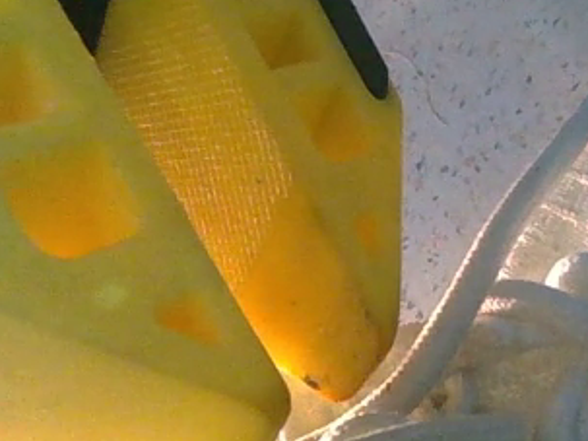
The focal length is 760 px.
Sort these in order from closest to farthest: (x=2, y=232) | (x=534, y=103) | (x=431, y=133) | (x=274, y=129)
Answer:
(x=2, y=232), (x=274, y=129), (x=534, y=103), (x=431, y=133)

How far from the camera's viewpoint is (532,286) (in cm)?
9.7

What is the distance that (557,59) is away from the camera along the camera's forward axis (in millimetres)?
179

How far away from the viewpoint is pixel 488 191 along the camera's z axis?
0.189 meters

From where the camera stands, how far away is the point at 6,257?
0.065 metres

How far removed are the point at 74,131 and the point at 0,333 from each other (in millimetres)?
19

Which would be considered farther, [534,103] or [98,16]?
[534,103]

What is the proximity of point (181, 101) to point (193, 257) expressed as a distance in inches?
1.21

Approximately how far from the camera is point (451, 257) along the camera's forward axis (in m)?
0.194

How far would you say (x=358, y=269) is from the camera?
3.48 inches

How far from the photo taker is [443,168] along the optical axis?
0.205 metres

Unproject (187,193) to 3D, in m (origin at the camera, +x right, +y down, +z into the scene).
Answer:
(-0.014, -0.004, 0.102)

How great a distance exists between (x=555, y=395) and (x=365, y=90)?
1.84 inches

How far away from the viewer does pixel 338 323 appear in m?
0.091

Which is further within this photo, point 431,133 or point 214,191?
point 431,133

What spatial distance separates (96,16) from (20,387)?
5.6 cm

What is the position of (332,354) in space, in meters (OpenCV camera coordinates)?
(0.005, 0.016, 0.093)

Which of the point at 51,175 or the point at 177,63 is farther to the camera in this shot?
the point at 177,63

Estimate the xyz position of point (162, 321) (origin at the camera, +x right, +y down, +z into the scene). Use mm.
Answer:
(-12, 9, 72)

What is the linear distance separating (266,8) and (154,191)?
0.034 m

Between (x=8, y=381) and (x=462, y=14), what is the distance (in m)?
0.180

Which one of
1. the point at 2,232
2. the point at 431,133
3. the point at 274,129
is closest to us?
the point at 2,232

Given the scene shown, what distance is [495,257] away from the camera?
0.343 feet
